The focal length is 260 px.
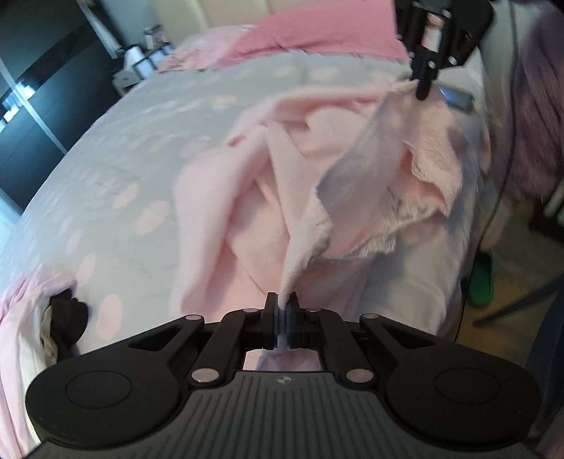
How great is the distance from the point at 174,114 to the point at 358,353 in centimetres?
77.6

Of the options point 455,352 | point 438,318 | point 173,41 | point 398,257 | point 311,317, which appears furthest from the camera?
point 173,41

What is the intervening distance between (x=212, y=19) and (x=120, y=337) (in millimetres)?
1554

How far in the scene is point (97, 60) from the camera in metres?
1.512

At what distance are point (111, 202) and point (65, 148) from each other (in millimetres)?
2000

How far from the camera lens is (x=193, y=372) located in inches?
2.36

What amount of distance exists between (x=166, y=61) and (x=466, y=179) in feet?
4.897

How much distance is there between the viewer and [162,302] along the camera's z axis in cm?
30.0

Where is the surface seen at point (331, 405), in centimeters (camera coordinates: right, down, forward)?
(1.1, 3.8, 5.0)

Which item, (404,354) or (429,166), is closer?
(404,354)

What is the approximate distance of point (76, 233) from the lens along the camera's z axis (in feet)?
1.617

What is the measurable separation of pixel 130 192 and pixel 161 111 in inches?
15.53

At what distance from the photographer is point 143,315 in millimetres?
298

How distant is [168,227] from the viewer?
37.6 centimetres

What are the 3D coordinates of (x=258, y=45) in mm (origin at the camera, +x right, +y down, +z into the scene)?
(-81, -653, 736)

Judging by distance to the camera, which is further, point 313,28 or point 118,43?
point 118,43

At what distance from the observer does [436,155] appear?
21.7 cm

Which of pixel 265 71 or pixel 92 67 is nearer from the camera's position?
pixel 265 71

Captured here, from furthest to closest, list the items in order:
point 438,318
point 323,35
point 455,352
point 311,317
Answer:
point 323,35, point 438,318, point 311,317, point 455,352

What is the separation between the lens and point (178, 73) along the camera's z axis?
0.999m

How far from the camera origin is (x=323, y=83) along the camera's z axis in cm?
49.4

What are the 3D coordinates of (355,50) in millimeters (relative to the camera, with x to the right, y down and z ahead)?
(190, -484, 549)

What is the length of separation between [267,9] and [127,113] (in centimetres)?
79.5
